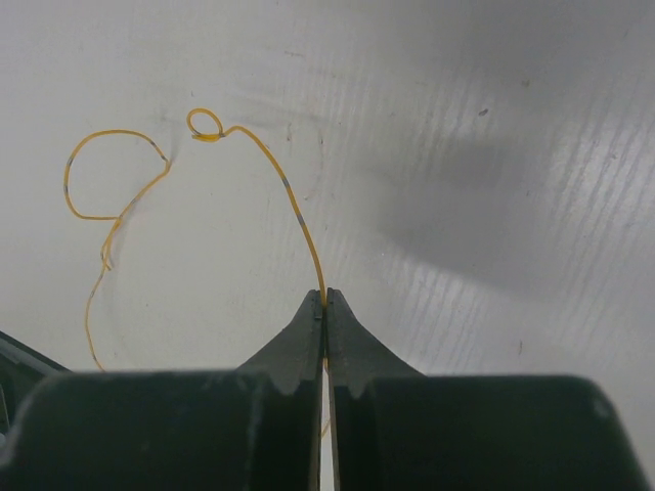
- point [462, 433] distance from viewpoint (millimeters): 31
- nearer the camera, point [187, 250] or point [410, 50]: point [410, 50]
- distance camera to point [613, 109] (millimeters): 143
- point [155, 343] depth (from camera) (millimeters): 279
